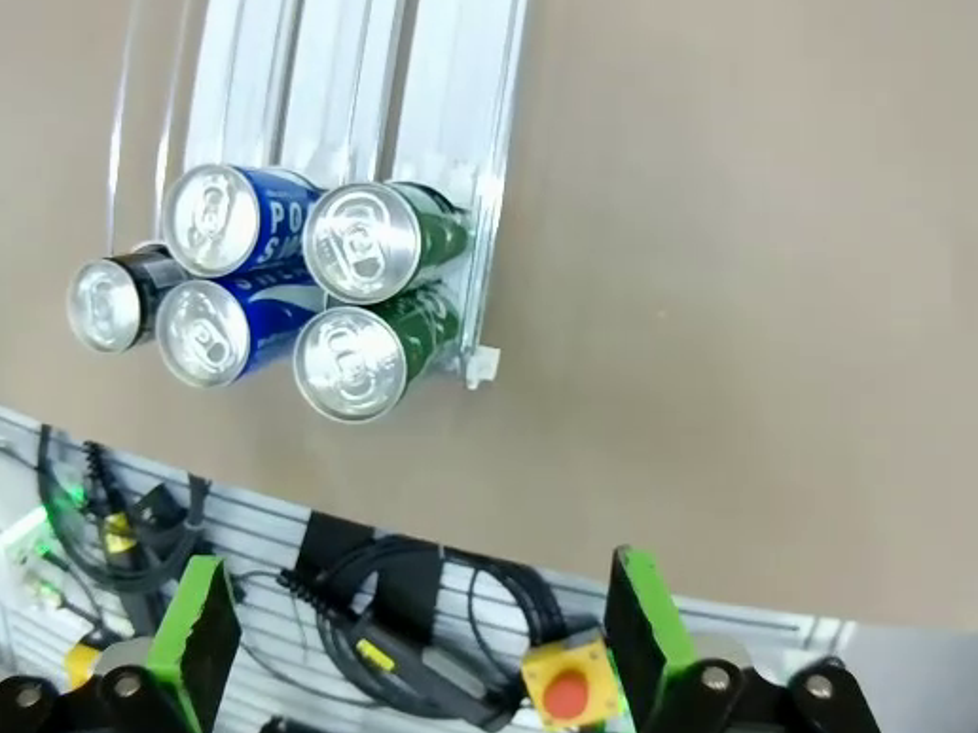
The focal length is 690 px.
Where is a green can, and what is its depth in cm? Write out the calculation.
Pixel: (357, 357)
Endpoints: (336, 307), (410, 383)
Size in pixels = sqrt((410 - 336)^2 + (383 - 307)^2) = 106 px
Actual size: about 4.5 cm
Distance from the camera = focal length * actual size / size in pixels = 690 * 4.5 / 106 = 29.3 cm
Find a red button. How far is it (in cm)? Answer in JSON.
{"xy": [563, 697], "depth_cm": 51.0}
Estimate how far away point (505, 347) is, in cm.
42.3
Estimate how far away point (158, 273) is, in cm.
35.3
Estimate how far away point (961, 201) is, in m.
0.34
